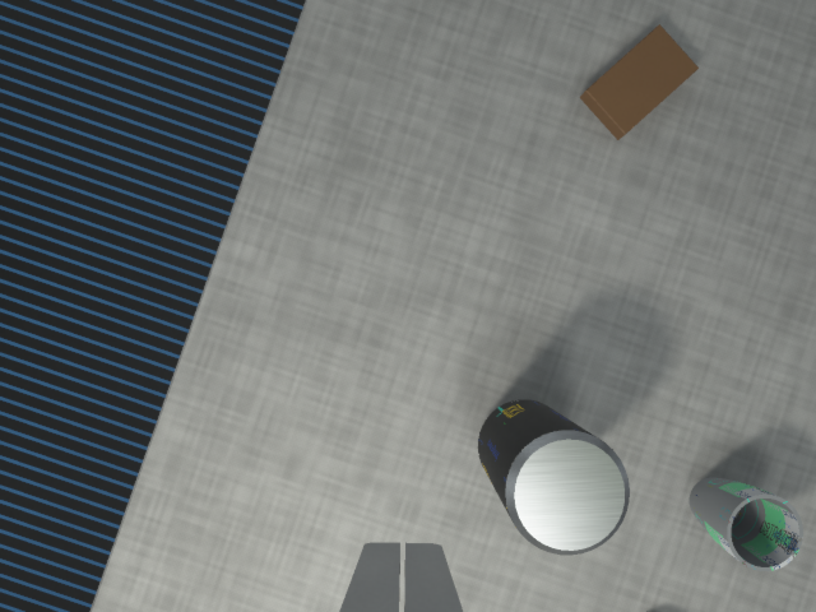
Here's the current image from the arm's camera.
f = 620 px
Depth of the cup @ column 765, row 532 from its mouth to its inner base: 56 mm
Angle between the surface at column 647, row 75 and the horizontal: 0 deg
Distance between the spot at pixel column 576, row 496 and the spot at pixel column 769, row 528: 181 mm
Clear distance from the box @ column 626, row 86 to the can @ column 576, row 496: 197 mm
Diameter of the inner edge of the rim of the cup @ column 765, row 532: 43 mm
